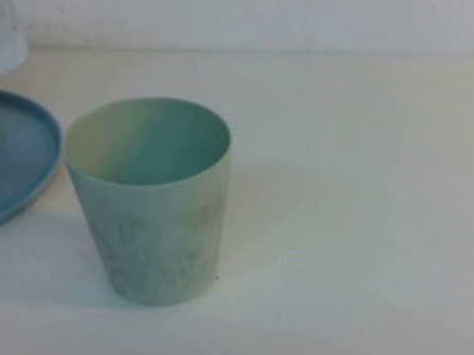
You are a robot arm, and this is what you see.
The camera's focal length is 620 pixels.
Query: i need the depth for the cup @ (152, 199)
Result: 27 centimeters
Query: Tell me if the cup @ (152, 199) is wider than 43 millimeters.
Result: Yes
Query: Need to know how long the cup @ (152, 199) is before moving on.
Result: 11 centimeters
